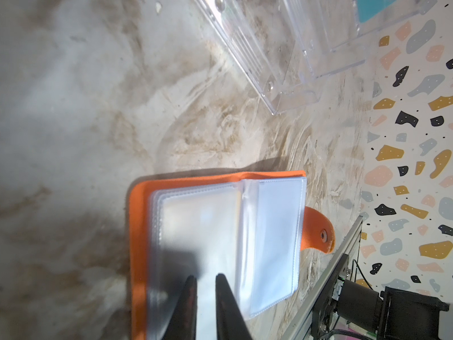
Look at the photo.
(1) Identify whether the card holder at (138,224) is left or right of the gripper in the image.
A. right
B. left
Solution: B
(2) How far does the camera sit from the card holder at (138,224)?
A. 4 centimeters
B. 1 centimeter
C. 2 centimeters
D. 8 centimeters
Solution: D
(3) Determine the vertical component, in the gripper camera image, of the card holder at (138,224)'s offset from the gripper's pointing line.
A. up by 3 centimeters
B. down by 3 centimeters
Solution: A
